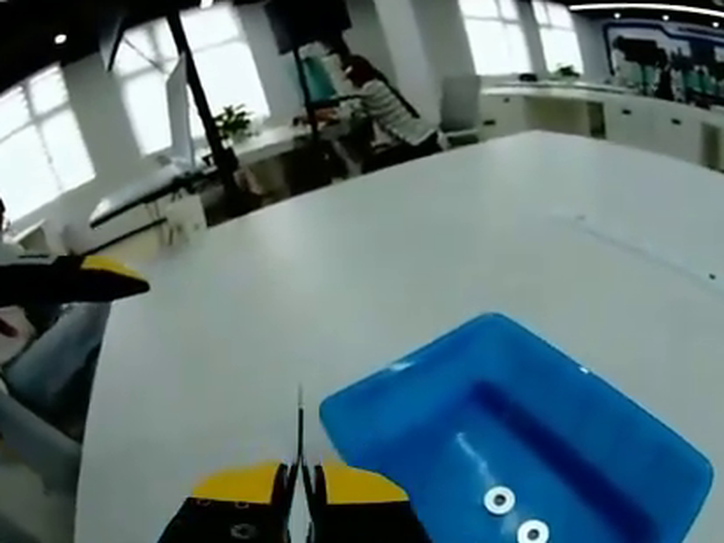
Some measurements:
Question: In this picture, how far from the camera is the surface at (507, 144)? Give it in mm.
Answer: about 860 millimetres

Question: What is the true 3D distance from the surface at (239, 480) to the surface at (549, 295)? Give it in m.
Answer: about 0.303 metres

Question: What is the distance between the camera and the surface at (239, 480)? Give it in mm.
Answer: about 79 millimetres

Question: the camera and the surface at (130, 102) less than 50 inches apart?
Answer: no

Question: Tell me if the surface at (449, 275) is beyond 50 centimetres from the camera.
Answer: no

